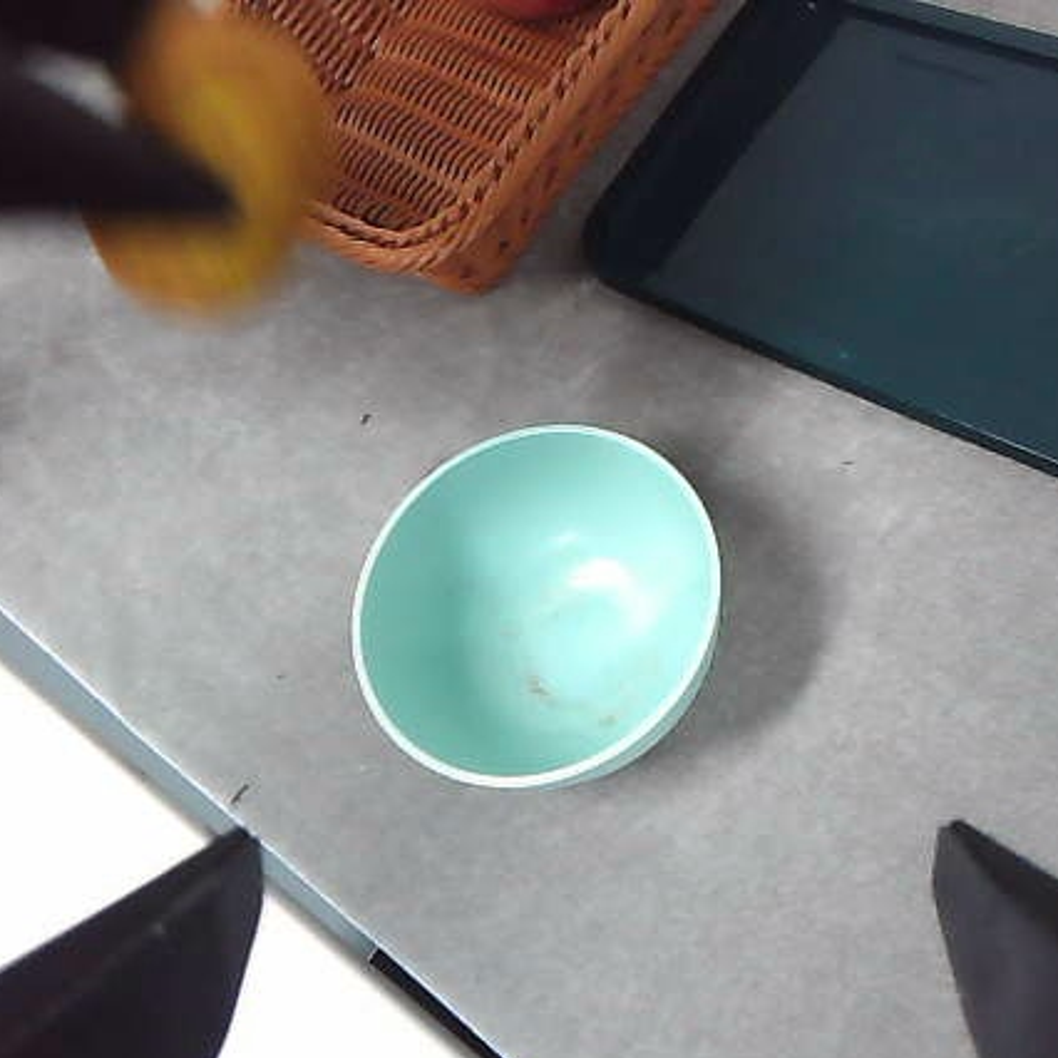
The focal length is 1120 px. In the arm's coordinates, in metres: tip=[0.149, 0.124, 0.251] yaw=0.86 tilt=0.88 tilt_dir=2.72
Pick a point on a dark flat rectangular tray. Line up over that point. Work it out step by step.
Dark flat rectangular tray: pixel (1002, 237)
Where the gripper would land: (859, 1046)
Offset right in the image ≈ 0.077 m
Offset up in the image ≈ 0.267 m
Image right, in the arm's axes = (cos(yaw), sin(yaw)) = (cos(0.86), sin(0.86)) = (0.652, 0.758)
Image up, in the arm's axes = (-sin(yaw), cos(yaw)) = (-0.758, 0.652)
Move = offset right × image right + offset up × image up = 0.077 × (0.652, 0.758) + 0.267 × (-0.758, 0.652) = (-0.152, 0.232) m
New position = tip + move = (0.149, 0.124) + (-0.152, 0.232) = (-0.003, 0.356) m
Distance to move = √((-0.152)² + 0.232²) = 0.277 m
Lined up already (within 0.02 m)? 0.277 ≥ 0.02, so no
